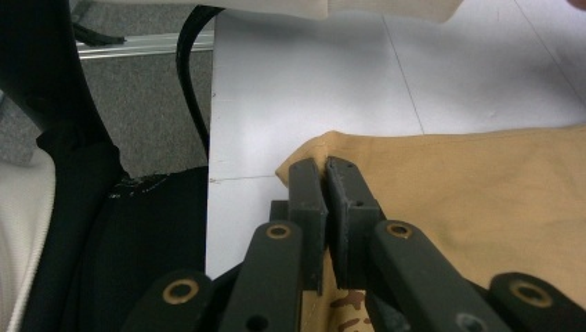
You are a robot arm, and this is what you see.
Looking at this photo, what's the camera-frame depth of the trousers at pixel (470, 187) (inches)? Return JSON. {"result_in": 5.5}
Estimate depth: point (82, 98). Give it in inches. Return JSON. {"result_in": 10.7}
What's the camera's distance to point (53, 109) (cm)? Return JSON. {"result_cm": 26.7}
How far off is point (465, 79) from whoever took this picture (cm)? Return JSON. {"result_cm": 16.9}
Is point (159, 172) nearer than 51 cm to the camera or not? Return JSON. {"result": false}
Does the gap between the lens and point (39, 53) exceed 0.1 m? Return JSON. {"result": true}
